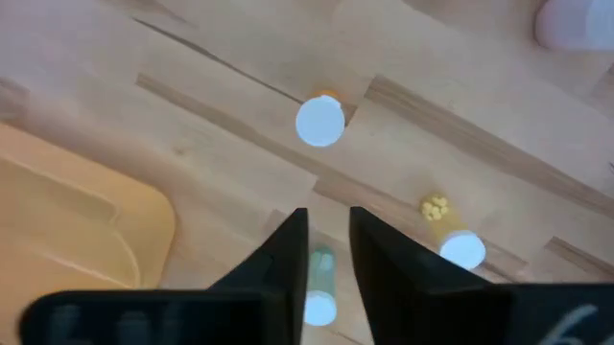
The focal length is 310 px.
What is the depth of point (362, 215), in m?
0.103
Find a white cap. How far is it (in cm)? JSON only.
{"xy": [320, 120], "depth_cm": 16.9}
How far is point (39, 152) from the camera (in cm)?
22.8
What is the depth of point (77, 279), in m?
0.290
